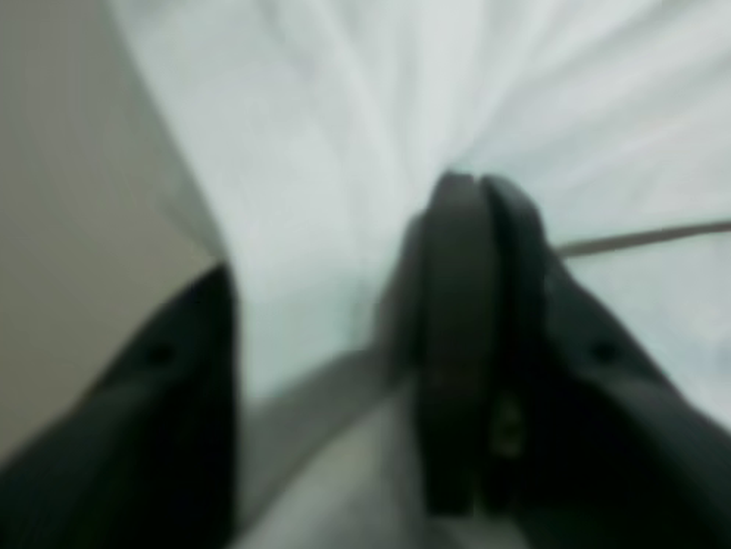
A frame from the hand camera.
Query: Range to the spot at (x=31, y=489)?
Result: 6.9 cm
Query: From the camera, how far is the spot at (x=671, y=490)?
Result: 6.8 cm
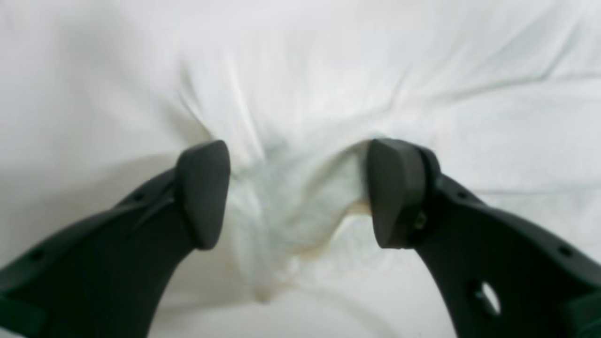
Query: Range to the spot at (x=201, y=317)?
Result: 16.6 cm
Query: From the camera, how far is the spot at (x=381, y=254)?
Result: 14.2 cm
